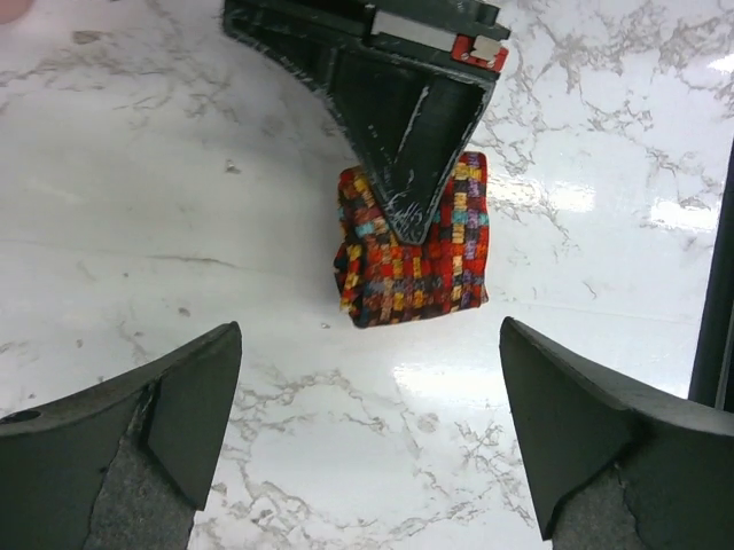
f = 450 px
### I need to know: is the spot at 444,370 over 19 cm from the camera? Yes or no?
Yes.

